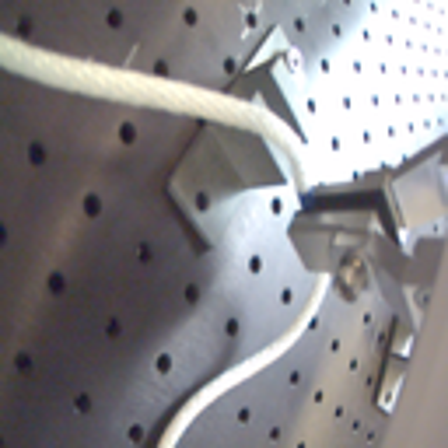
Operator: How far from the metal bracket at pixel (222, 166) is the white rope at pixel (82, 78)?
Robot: The distance is about 7.2 cm.
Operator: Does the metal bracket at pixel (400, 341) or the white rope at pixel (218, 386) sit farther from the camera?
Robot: It's the metal bracket.
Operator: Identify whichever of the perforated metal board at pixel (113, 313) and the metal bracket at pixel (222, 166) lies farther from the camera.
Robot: That's the metal bracket.
